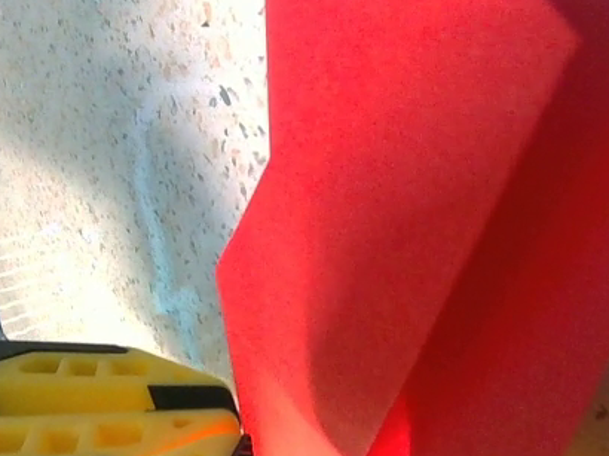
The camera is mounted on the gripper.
Point x=532, y=210 vs point x=31, y=271: is the first one farther from the camera? Answer yes or no.
Answer: No
Who's closer to the camera, point x=92, y=250 or point x=554, y=159?
Answer: Point x=554, y=159 is closer.
Please tell me the depth of point x=372, y=225 as seen from the camera. Report lengths in inches.
Answer: 3.4 in.
